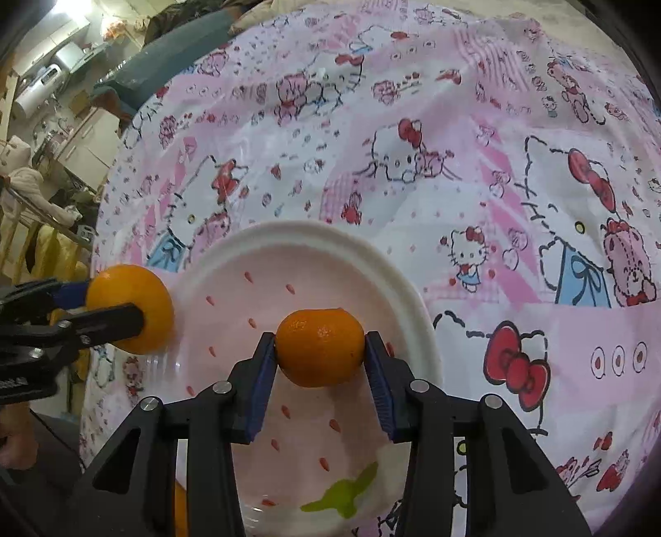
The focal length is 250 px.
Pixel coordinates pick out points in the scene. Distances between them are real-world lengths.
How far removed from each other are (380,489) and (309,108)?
12.31 inches

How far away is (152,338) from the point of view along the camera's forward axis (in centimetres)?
12.7

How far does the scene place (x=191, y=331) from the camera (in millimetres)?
173

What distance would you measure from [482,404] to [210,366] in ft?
0.56

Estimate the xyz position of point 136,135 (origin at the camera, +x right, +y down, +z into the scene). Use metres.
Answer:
(-0.282, -0.214, 0.271)

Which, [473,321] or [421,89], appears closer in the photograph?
[473,321]

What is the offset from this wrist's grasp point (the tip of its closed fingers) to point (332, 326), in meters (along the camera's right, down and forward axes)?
(0.004, -0.015, -0.023)

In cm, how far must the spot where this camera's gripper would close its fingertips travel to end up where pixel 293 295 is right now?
4.6

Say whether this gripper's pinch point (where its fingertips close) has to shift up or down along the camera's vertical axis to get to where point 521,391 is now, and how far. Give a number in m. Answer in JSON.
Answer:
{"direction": "down", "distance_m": 0.021}

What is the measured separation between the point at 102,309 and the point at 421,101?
0.865 ft

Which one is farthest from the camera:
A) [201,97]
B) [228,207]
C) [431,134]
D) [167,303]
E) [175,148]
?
[201,97]

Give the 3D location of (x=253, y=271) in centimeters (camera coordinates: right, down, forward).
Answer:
(-4.7, -0.3, 17.4)

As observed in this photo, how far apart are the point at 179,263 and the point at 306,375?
0.532ft

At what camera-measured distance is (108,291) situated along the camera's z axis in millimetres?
108

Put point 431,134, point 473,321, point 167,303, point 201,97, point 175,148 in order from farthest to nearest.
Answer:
1. point 201,97
2. point 175,148
3. point 431,134
4. point 167,303
5. point 473,321

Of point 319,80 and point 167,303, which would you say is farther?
point 319,80

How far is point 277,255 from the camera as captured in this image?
16.6cm

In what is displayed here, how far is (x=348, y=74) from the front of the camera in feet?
0.71

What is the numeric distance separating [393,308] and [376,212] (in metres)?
0.07

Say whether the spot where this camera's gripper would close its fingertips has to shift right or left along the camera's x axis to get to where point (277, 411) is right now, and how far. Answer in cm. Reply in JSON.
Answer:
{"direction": "left", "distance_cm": 2.8}

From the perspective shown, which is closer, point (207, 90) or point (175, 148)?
point (175, 148)

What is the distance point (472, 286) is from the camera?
0.12 metres

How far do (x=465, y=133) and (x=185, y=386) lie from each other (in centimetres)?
29.5

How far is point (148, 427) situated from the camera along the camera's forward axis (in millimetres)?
52

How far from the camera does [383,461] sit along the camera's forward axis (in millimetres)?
97

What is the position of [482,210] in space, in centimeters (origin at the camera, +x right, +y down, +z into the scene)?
(10.1, -4.0, 13.2)

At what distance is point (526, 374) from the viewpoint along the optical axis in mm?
88
